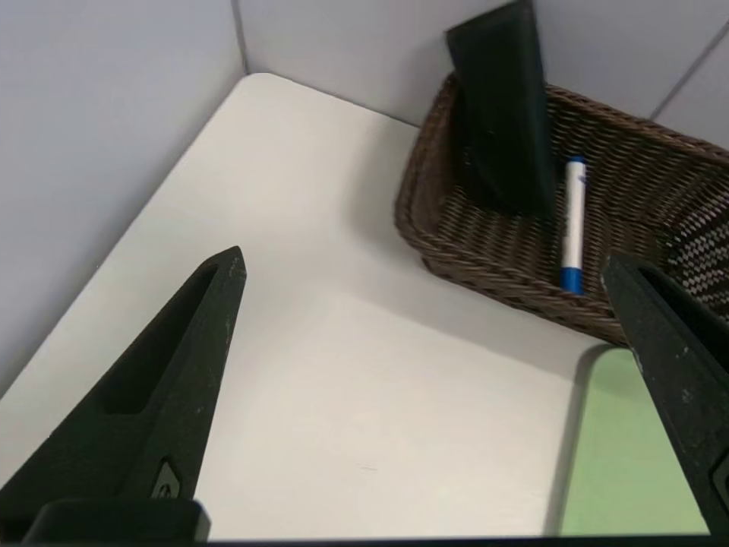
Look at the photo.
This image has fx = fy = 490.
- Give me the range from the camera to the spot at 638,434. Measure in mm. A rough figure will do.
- 394 millimeters
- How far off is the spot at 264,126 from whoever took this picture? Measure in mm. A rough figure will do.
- 518 millimeters
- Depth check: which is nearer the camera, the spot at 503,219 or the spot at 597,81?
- the spot at 597,81
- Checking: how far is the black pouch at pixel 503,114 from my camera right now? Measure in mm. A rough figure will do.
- 389 millimeters
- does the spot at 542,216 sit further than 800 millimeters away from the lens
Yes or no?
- no
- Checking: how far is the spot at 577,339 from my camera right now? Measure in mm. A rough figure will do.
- 430 millimeters
